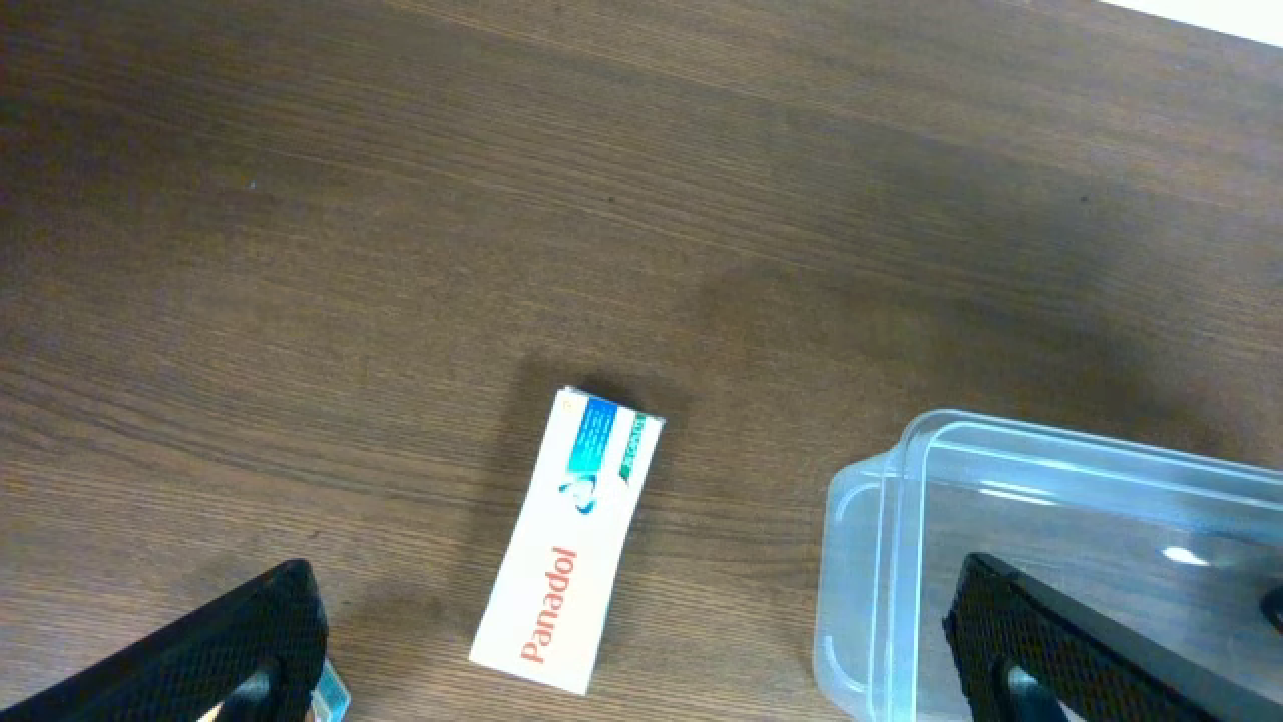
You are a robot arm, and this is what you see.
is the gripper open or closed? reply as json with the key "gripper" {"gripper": "open"}
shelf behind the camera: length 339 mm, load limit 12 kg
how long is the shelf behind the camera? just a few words 339 mm long
Guess the length of the box at (568, 540). Tell me briefly. Somewhere around 12.2cm.
Check whether the width of the box at (568, 540) is under 2.6cm. no
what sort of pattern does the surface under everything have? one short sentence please it has a dark brown wood grain with fine streaks running across it.
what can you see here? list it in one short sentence there's a white panadol box, a clear plastic bin, two black gripper fingers and part of a small blue-edged item on a brown table.
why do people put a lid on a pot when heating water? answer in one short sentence the lid keeps the heat in so the water boils faster.
